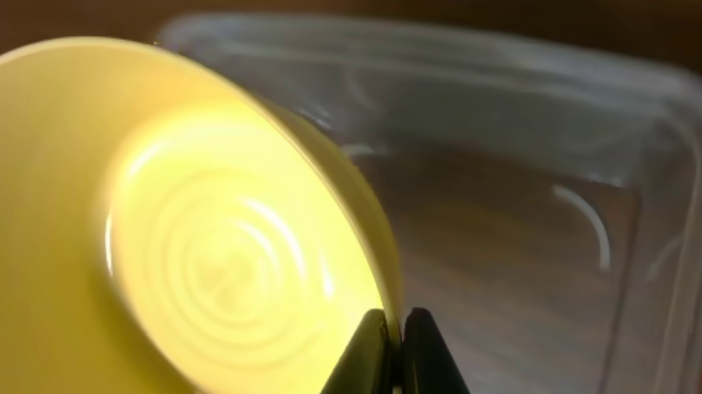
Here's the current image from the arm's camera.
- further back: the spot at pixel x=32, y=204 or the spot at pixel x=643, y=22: The spot at pixel x=643, y=22.
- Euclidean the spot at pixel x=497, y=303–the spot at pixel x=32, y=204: 168 mm.
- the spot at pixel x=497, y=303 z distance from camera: 208 mm.
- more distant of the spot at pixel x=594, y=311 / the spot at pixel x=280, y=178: The spot at pixel x=594, y=311.
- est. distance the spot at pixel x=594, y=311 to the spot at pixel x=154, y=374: 158 mm.
